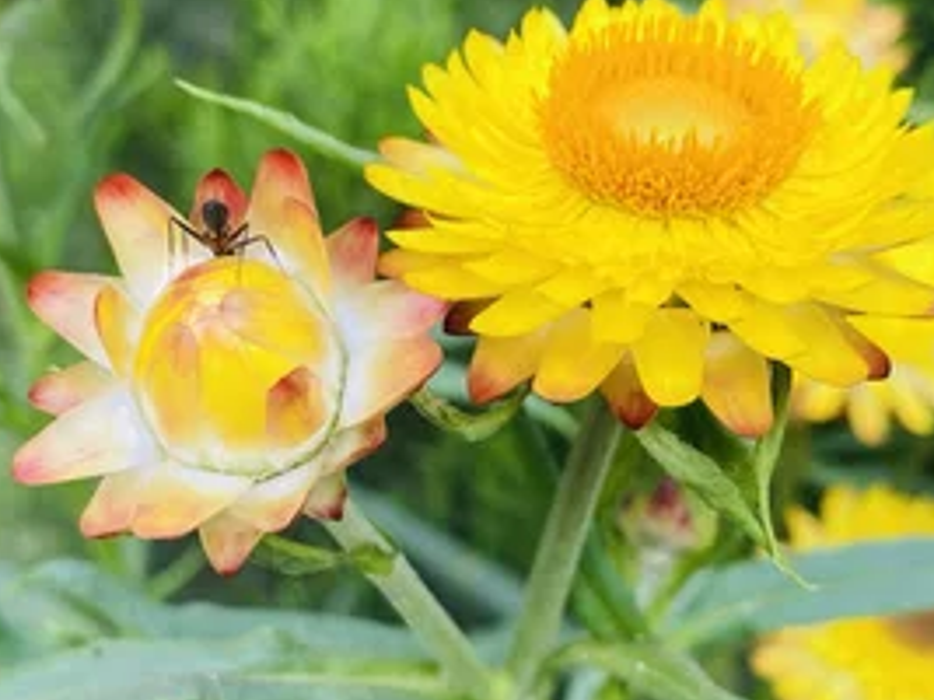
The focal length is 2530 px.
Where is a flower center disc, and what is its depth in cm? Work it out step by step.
Location: (673, 117)
Endpoints: (543, 103), (809, 127)
Size in the image = √((809 − 543)² + (127 − 103)²) = 267 px
Physical size ≈ 2.3 cm
Depth = focal length × physical size ÷ size in the image = 2530 × 2.3 ÷ 267 = 21.8 cm
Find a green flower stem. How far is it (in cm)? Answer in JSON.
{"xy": [536, 649], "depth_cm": 24.5}
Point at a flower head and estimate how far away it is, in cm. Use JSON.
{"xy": [662, 211], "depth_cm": 21.1}
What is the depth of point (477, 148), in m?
0.21
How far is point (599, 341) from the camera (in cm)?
20.4
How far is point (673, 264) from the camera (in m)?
0.21
